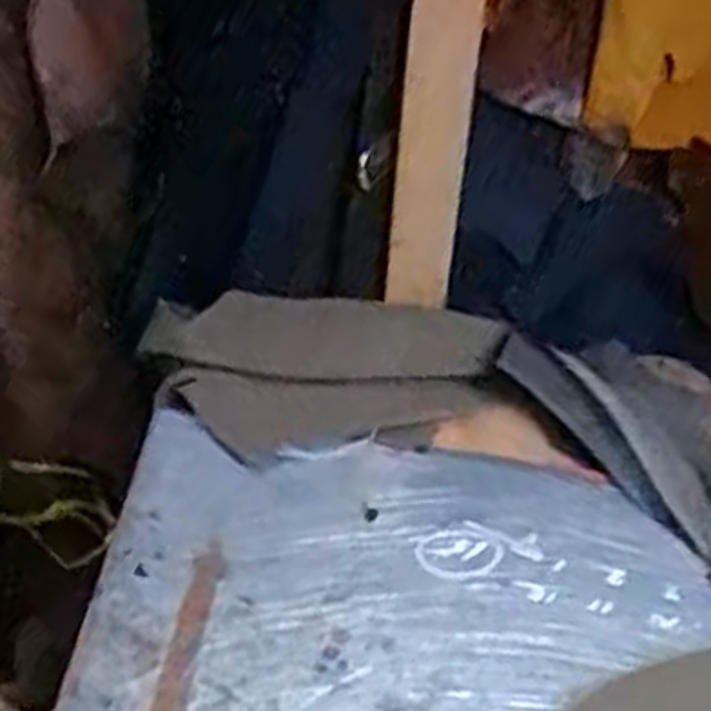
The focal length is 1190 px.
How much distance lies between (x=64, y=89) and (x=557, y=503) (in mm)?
1036

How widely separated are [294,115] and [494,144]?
33.1 centimetres

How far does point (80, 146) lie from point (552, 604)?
1.04 meters

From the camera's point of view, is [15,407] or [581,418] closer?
[581,418]

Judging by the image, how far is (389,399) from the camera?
72.1cm

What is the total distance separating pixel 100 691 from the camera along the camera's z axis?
0.56 meters

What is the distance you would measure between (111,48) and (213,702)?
3.447 feet

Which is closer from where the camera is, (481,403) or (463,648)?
(463,648)

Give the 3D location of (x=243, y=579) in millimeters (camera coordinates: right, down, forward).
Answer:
(-58, 118, 616)

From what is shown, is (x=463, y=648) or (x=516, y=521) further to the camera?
(x=516, y=521)

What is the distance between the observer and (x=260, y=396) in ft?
2.29

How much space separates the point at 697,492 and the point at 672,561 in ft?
0.16

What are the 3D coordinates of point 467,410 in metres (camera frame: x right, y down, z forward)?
(0.066, 0.034, 0.712)

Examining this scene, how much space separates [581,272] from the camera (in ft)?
5.11

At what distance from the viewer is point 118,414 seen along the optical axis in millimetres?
1484

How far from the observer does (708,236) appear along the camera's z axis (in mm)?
1405

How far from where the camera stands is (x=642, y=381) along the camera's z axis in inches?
29.04

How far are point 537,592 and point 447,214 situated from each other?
231mm

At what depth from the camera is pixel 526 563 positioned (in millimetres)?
641

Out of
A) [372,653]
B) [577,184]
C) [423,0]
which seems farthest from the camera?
[577,184]

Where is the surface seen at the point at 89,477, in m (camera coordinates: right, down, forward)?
(-0.339, 0.156, 1.503)

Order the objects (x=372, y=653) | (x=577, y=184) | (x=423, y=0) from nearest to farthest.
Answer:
(x=372, y=653) → (x=423, y=0) → (x=577, y=184)

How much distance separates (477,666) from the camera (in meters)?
0.59
